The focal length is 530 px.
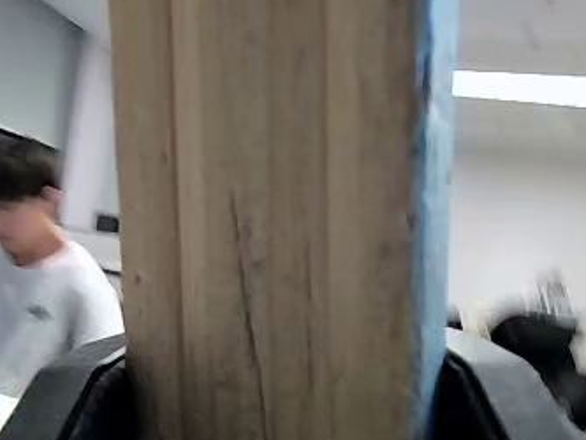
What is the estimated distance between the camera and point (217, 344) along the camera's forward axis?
68 mm

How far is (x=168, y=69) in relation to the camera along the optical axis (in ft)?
0.234

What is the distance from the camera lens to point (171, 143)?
71 mm

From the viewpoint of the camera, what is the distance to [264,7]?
68 mm

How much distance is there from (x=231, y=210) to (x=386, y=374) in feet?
0.092

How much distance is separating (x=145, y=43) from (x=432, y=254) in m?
0.045

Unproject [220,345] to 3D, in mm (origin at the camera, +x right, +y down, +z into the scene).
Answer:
(-9, 17, 68)

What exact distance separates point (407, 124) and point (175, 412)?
0.157 feet

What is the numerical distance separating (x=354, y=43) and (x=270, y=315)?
33 millimetres

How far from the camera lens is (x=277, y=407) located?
66mm

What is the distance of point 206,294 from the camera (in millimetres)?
68

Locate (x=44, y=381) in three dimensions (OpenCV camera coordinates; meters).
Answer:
(-0.034, 0.022, 0.070)

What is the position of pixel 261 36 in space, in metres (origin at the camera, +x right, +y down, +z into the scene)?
(-0.004, -0.022, 0.068)

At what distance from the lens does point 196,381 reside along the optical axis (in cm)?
6.9

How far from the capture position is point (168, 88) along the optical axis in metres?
0.071

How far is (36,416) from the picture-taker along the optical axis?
0.204 ft
